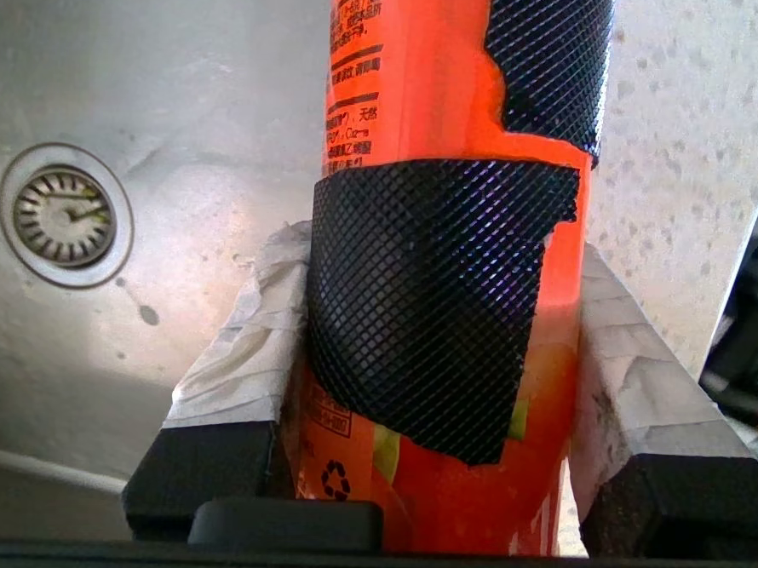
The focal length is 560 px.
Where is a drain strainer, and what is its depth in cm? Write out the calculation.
Position in the image: (66, 220)
Opposite edges: (66, 145), (66, 285)
Size in the image = 285 - 145 = 140 px
Physical size ≈ 11.2 cm
Distance = focal length · physical size / size in the image = 560 · 11.2 / 140 = 44.8 cm
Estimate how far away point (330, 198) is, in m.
0.11
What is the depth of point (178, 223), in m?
0.43
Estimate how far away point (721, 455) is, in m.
0.08
